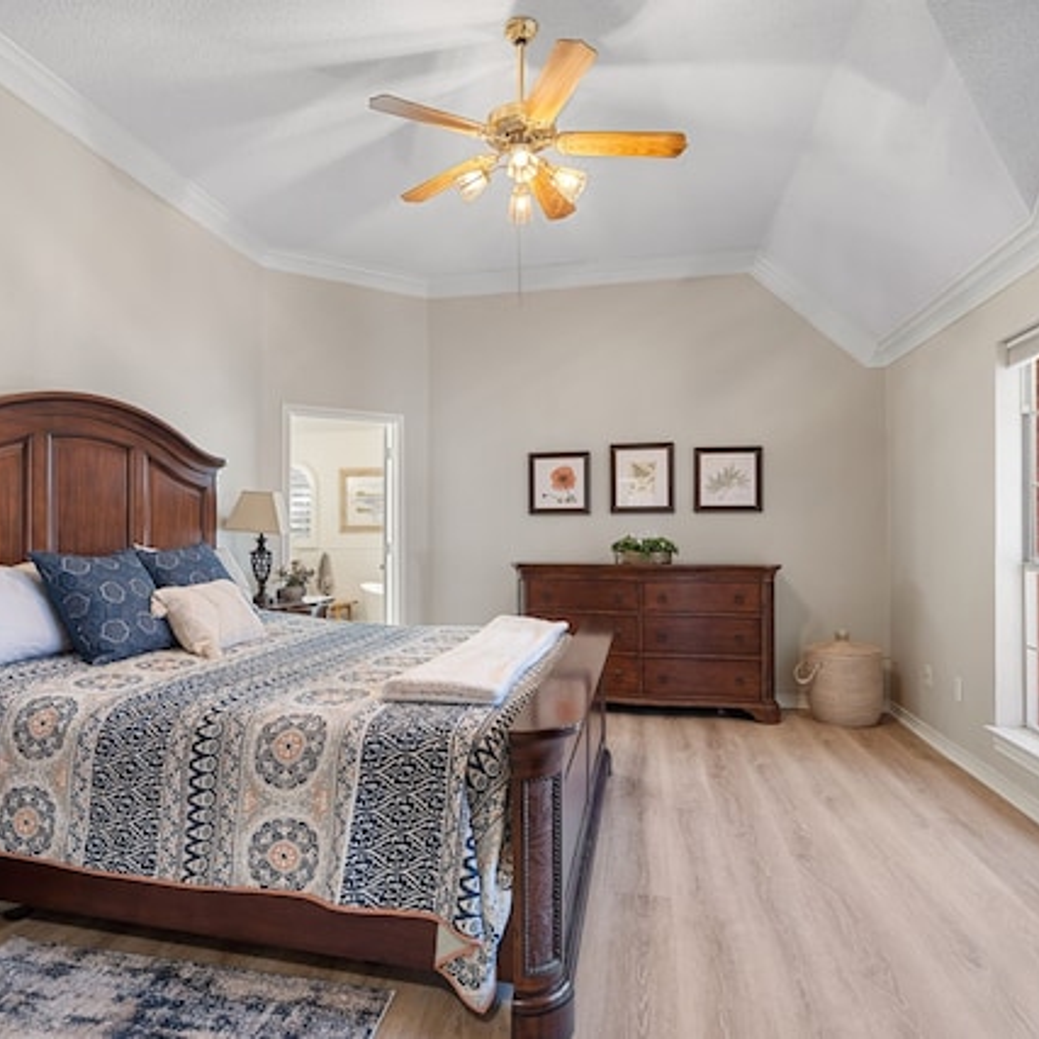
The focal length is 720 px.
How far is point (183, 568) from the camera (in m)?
3.118
